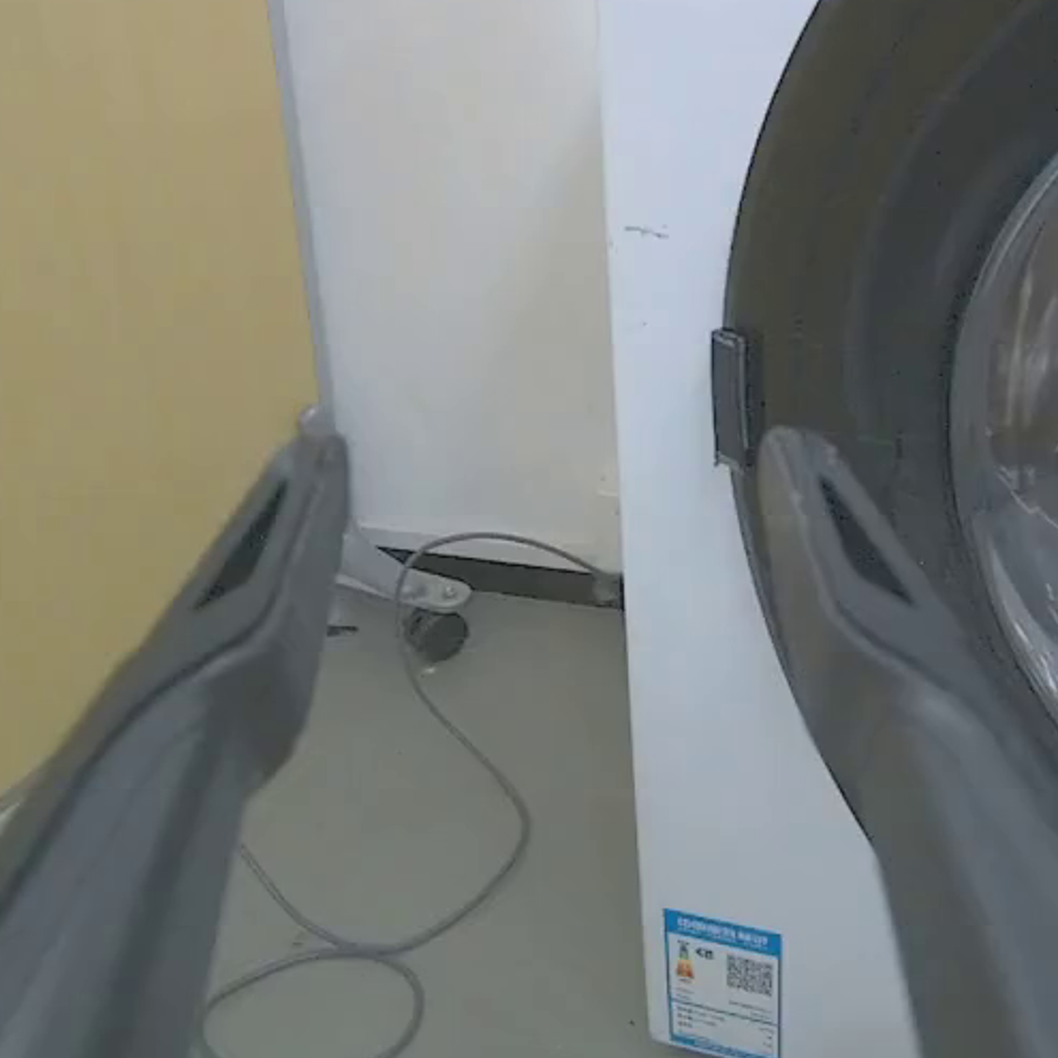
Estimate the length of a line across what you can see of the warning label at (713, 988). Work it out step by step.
Actual span ≈ 6.9 cm
Opposite edges: (667, 988), (781, 988)
Apparent span = 781 - 667 = 114 px
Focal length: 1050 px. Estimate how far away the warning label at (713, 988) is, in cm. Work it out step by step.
Distance = focal length × actual span / apparent span = 1050 × 6.9 / 114 = 63.6 cm
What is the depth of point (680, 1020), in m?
0.635
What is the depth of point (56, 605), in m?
0.893
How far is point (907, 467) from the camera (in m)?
0.461
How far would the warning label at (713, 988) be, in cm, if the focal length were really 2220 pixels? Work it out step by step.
Distance = focal length × actual span / apparent span = 2220 × 6.9 / 114 = 134.4 cm
